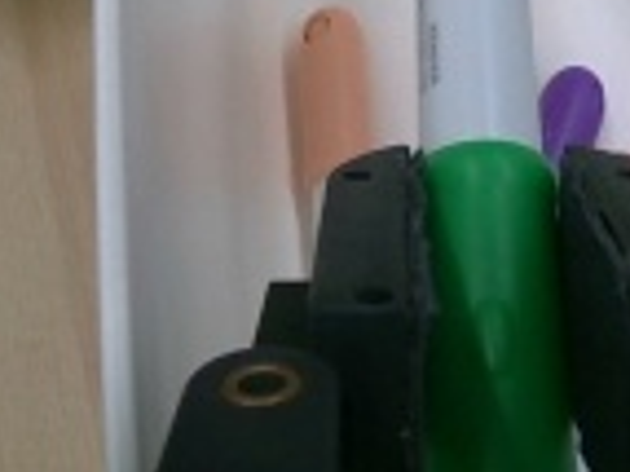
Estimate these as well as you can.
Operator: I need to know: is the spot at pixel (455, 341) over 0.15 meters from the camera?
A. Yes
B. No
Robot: B. No
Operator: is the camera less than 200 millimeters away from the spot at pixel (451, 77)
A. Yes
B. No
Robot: A. Yes
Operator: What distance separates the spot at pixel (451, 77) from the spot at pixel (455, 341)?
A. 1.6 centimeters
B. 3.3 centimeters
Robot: B. 3.3 centimeters
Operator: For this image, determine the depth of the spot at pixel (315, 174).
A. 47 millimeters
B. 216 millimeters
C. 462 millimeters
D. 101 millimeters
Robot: B. 216 millimeters
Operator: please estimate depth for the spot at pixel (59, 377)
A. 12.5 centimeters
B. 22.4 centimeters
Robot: B. 22.4 centimeters
